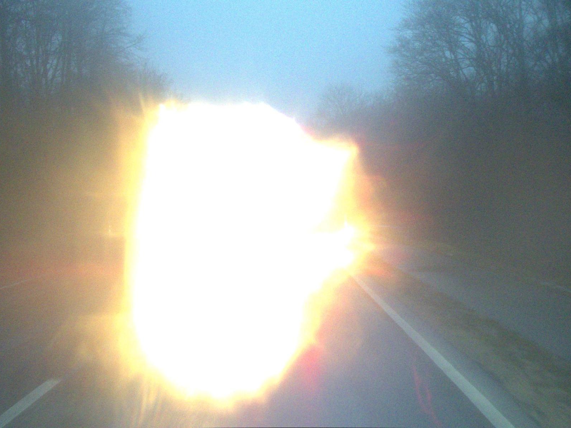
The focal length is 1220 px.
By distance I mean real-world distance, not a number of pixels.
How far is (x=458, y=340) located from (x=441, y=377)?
10.4 feet

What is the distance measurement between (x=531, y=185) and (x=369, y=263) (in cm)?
3397

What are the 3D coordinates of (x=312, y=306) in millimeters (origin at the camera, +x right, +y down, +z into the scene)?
(526, 1808, 24159)

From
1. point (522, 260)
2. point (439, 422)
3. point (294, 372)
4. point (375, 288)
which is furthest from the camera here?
point (522, 260)

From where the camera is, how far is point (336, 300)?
24.1 m

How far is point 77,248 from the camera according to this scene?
179ft

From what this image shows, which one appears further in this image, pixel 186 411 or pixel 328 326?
pixel 328 326

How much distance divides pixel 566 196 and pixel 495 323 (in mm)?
32207

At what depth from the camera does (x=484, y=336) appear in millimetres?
14250

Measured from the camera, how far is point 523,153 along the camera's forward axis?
56.8 meters

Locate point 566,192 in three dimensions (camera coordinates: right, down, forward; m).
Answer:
(10.86, -0.82, 47.11)

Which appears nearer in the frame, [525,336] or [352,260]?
[525,336]

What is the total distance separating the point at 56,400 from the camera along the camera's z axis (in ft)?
31.0

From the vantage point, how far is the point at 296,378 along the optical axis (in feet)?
78.3

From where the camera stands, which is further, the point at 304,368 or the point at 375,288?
the point at 304,368

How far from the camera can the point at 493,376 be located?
37.0ft

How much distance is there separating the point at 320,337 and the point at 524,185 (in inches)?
1347

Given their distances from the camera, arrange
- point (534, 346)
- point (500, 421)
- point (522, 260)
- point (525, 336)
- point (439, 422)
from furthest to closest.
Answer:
point (522, 260)
point (525, 336)
point (534, 346)
point (500, 421)
point (439, 422)

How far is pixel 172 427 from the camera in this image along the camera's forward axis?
8330 mm

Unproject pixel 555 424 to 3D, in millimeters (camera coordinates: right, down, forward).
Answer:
(1938, 1504, 8782)

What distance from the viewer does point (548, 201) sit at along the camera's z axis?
184 ft

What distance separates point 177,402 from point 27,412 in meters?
1.12

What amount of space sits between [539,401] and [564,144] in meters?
37.0
